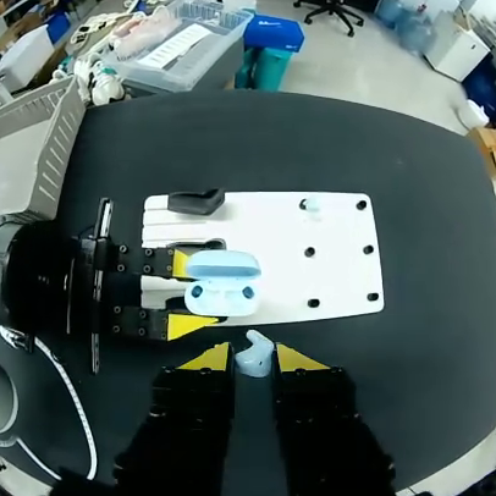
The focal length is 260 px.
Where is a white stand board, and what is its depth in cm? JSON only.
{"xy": [266, 225], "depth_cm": 30.8}
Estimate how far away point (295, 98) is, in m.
0.37
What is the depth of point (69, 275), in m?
0.15
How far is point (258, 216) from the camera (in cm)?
30.9
